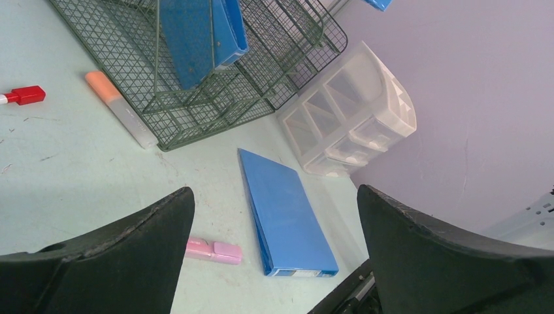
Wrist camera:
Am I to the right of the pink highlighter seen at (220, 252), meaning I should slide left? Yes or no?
yes
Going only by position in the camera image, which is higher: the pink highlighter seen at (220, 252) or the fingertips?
the fingertips
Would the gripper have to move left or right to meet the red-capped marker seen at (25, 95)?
left
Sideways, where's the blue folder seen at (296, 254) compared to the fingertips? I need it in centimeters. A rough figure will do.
3 centimeters to the right
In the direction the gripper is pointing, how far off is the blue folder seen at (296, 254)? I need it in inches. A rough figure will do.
~3 inches
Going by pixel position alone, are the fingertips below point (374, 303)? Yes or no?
no
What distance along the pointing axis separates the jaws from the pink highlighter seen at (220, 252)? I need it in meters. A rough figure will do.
~0.04 meters
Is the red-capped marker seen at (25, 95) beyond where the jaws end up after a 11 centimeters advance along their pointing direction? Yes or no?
yes
